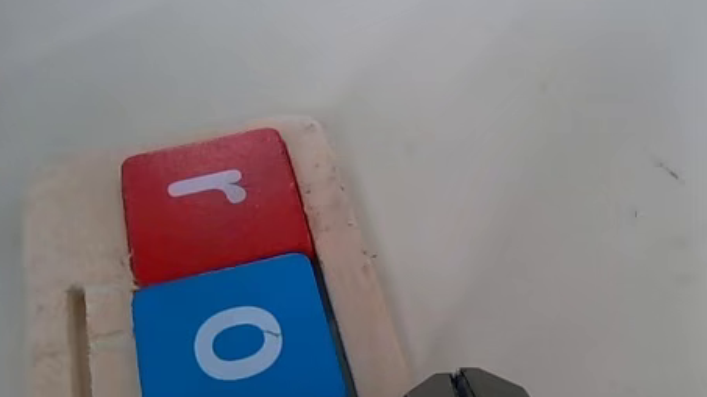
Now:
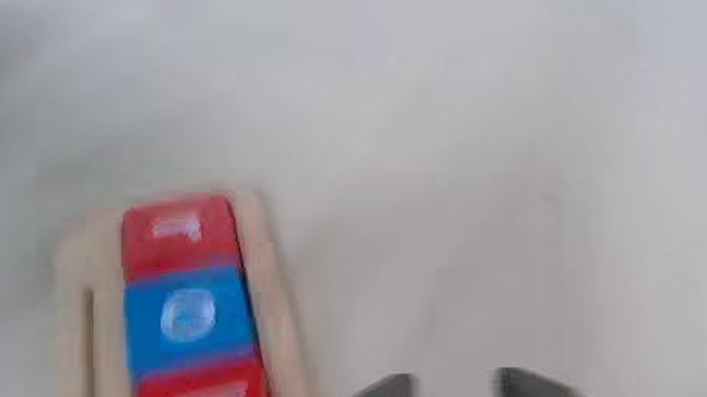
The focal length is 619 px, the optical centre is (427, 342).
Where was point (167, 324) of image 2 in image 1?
moved
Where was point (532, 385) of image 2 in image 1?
on the gripper
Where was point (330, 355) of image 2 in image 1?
out of view
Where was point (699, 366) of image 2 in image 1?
out of view
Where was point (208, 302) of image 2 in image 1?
moved
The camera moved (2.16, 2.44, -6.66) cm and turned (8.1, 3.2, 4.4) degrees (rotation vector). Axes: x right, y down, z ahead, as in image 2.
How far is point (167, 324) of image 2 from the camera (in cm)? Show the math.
Same point in image 1: it moved, so can't triangulate
Depth by eye: about 15.1 cm
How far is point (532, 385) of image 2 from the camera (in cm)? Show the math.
Same point in image 1: it moves with the camera, so can't triangulate
Depth by eye: about 8.7 cm
